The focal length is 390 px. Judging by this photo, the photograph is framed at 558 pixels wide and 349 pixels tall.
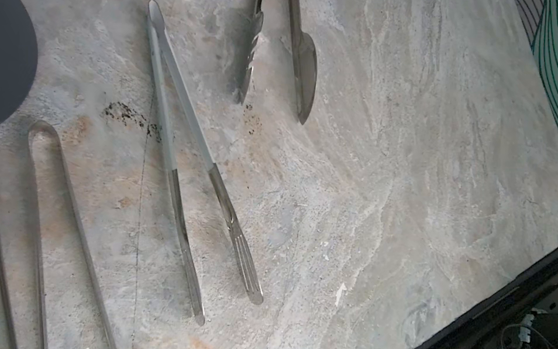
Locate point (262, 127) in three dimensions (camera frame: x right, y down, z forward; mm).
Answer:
(-16, -40, 383)

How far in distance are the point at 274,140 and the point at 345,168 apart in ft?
0.284

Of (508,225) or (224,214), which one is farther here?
(508,225)

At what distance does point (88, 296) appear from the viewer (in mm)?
276

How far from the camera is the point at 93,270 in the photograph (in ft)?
0.906

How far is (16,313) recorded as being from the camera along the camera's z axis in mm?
253

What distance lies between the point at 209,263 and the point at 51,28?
0.691 ft

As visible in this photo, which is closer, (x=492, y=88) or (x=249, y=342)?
(x=249, y=342)

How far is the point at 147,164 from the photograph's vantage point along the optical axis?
32.1 cm

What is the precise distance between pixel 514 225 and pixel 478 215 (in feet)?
0.247

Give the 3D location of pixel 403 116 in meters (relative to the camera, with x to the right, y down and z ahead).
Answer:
(0.148, -0.062, 0.480)

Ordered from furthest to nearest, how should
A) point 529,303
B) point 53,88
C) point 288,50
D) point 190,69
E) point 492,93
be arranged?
point 492,93, point 529,303, point 288,50, point 190,69, point 53,88

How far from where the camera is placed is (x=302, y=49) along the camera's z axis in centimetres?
42.1

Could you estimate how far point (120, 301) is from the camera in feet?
0.935

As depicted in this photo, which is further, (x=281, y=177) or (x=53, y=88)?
(x=281, y=177)

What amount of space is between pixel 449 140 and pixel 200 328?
37.9 centimetres

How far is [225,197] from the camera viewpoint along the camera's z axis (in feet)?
1.089

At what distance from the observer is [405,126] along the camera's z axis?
1.566 feet

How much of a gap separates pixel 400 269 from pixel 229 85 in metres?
0.252

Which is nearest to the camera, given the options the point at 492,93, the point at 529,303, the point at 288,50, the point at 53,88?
the point at 53,88

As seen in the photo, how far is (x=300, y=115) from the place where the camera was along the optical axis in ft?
1.332

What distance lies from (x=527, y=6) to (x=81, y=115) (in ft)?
2.465

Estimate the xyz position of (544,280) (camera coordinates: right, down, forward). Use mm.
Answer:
(367, 139, 537)
